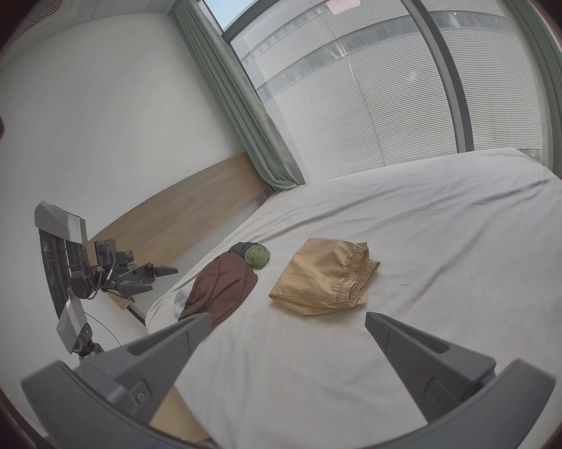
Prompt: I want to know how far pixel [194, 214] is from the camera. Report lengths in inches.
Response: 40.8

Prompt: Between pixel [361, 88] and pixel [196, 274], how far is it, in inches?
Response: 62.3

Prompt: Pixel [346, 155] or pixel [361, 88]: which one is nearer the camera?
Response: pixel [361, 88]

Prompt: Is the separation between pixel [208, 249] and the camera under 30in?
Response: no

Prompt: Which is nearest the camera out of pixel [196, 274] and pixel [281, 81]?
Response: pixel [196, 274]

